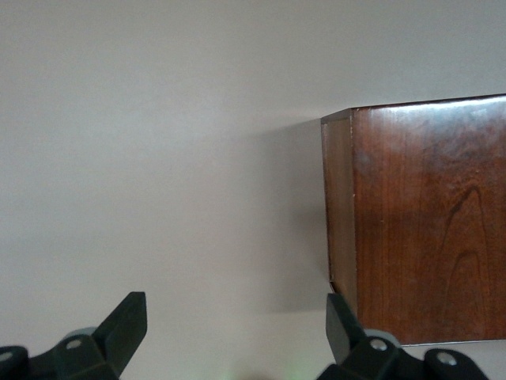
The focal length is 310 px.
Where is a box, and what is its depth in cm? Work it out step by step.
Location: (427, 222)
Edges: (412, 103), (425, 342)
Size in pixels = √((425 - 412)² + (342 - 103)²) = 239 px
Physical size ≈ 33.9 cm
Depth = focal length × physical size / size in pixels = 310 × 33.9 / 239 = 44.0 cm
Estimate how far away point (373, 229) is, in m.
0.41
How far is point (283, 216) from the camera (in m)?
0.63
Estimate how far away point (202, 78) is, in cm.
59.0
